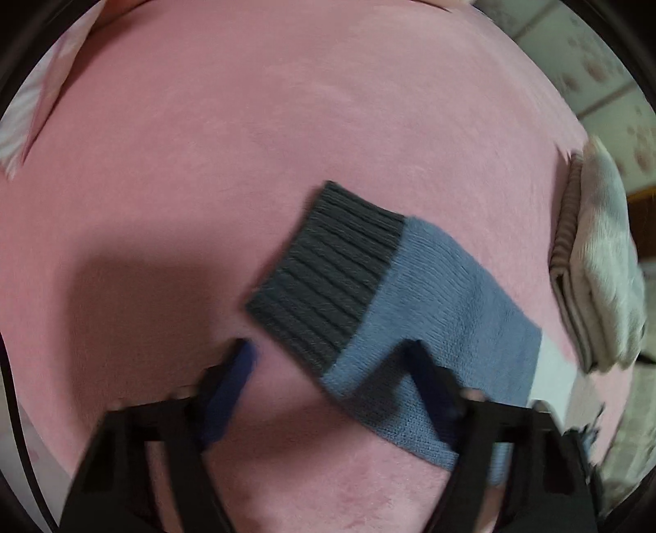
Depth reading at the knit garment @ (365, 278)?
roughly 112 millimeters

Depth reading at the dark grey cuff?
roughly 106 millimeters

Please work out how wide the dark grey cuff is.
roughly 42 millimeters

